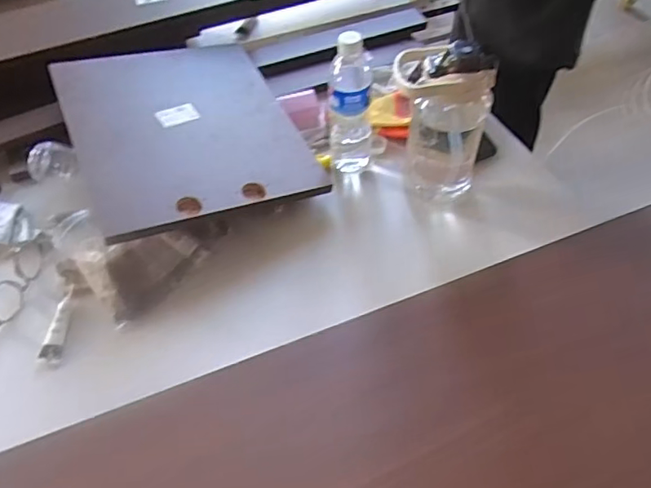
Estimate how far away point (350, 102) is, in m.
0.826
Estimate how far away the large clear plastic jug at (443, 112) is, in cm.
80.4
